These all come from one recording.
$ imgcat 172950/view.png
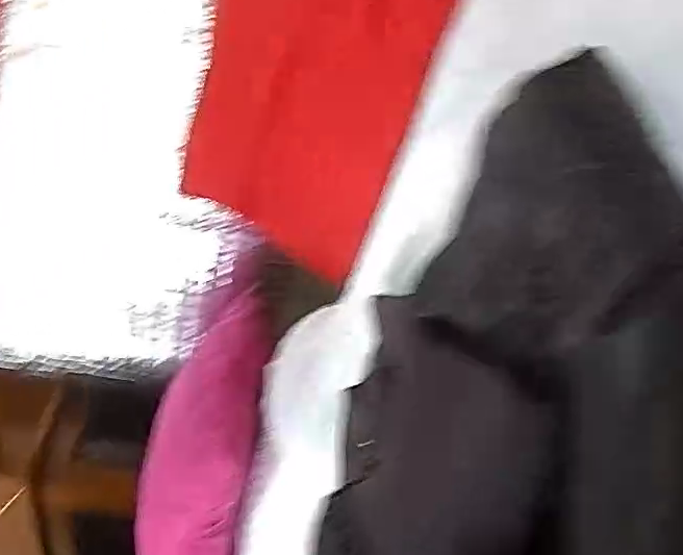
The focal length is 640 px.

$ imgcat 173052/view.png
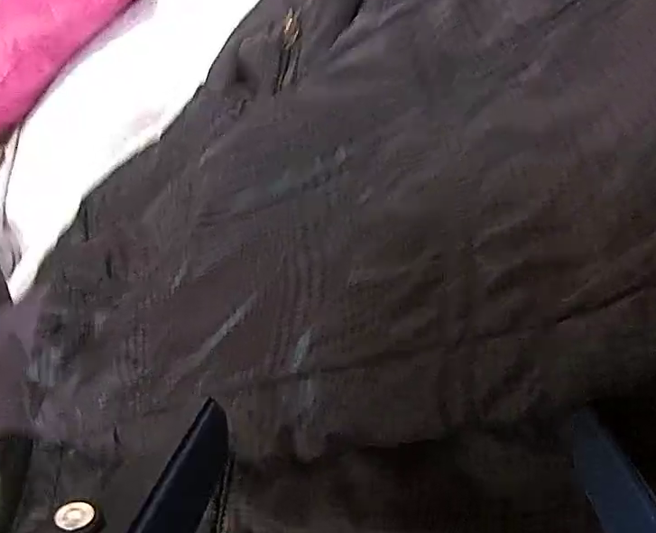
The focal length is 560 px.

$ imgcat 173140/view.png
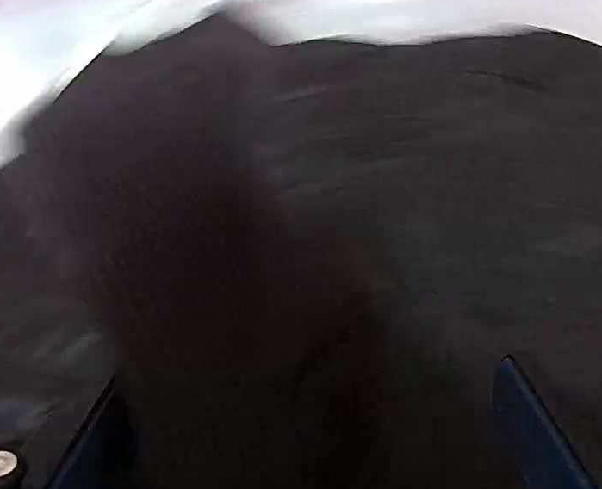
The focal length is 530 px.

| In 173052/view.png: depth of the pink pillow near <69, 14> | 514mm |
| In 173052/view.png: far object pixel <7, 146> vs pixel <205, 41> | Pixel <7, 146> |
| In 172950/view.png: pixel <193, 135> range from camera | 892mm |
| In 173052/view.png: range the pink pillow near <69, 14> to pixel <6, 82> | 114mm |
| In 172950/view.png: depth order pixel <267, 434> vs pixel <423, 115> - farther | Pixel <267, 434> |
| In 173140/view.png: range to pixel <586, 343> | 131mm |
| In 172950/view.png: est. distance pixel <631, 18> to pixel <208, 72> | 698mm |
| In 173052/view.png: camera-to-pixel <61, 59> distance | 547mm |
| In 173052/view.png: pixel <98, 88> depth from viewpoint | 552mm |
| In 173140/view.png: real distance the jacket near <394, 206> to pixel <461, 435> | 80mm |
